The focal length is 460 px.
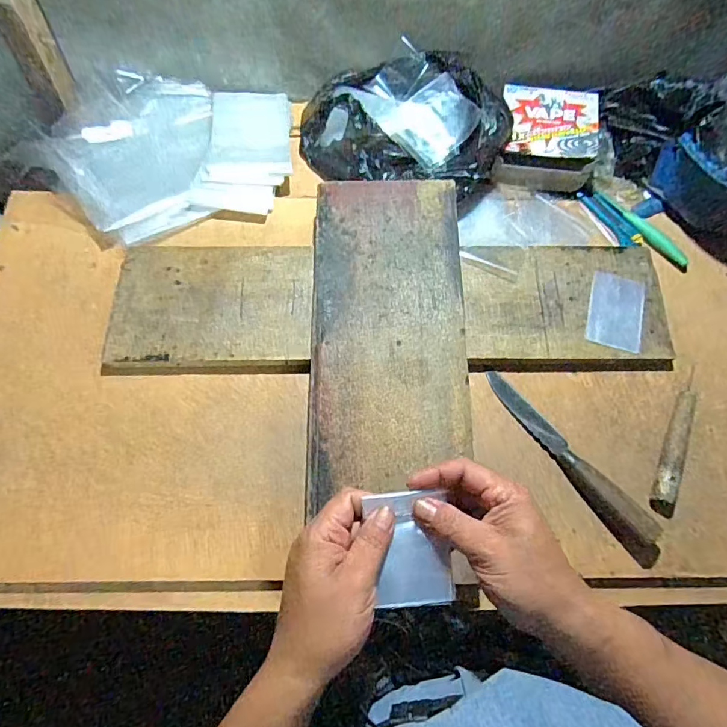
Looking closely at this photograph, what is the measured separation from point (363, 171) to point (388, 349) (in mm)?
278

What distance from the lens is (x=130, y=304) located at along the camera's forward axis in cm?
58.2

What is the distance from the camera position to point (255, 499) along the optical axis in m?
0.518

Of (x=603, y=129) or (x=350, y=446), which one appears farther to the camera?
(x=603, y=129)

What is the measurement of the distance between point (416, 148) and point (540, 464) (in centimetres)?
45.0

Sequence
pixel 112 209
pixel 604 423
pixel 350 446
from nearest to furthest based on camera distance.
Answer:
pixel 350 446 < pixel 604 423 < pixel 112 209

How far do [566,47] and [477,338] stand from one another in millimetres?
448

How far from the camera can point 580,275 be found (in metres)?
0.605

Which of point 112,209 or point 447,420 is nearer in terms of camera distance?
point 447,420

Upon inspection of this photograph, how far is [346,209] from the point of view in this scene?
588mm

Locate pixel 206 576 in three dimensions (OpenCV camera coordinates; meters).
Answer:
(-0.166, 0.226, 0.485)

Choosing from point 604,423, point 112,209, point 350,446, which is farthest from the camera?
point 112,209

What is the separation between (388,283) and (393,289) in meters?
0.010

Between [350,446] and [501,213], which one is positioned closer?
[350,446]

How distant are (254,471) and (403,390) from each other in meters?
0.196

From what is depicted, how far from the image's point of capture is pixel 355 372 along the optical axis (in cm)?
52.6

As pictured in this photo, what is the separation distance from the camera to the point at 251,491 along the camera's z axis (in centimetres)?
52.1

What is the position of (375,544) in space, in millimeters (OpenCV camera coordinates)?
(9, 129, 328)

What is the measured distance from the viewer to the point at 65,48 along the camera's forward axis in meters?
0.664

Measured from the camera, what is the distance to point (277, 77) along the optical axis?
71.3cm

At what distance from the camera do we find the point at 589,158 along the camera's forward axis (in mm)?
618

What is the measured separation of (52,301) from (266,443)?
345mm

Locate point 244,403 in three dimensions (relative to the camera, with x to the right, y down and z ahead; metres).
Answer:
(-0.146, 0.049, 0.560)
